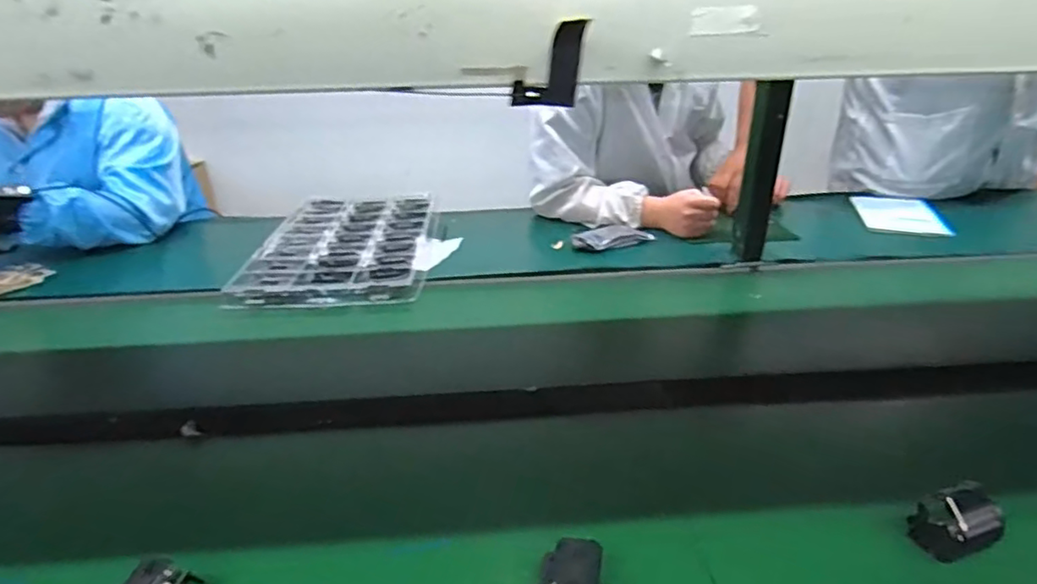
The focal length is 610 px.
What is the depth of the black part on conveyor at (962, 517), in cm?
54.6
